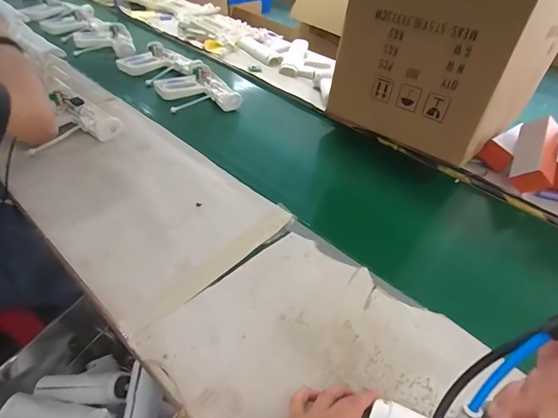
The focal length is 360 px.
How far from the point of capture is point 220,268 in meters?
0.588

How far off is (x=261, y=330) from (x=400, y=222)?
1.961 feet

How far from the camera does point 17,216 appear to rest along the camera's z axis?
2.743 feet

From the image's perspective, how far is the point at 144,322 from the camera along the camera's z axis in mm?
506

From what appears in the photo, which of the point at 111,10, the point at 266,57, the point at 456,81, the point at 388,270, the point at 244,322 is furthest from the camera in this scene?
the point at 111,10

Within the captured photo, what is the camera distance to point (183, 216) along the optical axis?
0.665 m

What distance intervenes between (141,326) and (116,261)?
12.7cm

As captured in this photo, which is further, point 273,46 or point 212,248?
point 273,46

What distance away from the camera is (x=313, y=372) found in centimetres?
47.3

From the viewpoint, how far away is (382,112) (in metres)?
0.843

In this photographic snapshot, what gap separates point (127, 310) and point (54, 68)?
0.770 meters

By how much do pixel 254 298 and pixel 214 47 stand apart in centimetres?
107.6

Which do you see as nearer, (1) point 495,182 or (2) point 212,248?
(2) point 212,248

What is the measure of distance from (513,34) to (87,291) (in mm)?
838

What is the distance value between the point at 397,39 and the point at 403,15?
0.045 meters

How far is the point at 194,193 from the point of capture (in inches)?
28.11

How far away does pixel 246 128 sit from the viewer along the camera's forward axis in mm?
1008

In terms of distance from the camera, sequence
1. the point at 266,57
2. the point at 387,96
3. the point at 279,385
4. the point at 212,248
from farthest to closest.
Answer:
the point at 266,57, the point at 387,96, the point at 212,248, the point at 279,385

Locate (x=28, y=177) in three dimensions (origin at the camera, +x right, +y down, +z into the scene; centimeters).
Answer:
(-50.2, -6.4, 72.3)

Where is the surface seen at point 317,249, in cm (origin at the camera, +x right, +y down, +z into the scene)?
(6.6, 7.0, 62.3)

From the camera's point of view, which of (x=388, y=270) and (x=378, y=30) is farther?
(x=388, y=270)

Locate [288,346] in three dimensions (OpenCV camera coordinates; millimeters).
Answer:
(13, 189, 497)

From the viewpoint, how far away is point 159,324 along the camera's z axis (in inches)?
19.99
